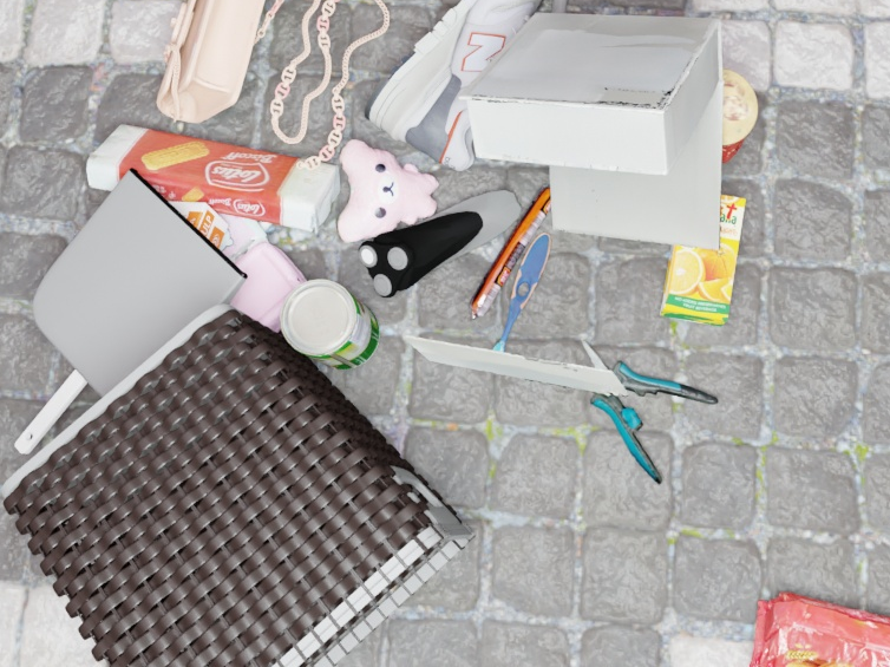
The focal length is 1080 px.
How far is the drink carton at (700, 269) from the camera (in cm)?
100.5
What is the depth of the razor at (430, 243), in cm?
101.4
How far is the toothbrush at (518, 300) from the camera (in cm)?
101.5
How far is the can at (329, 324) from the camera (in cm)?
96.3
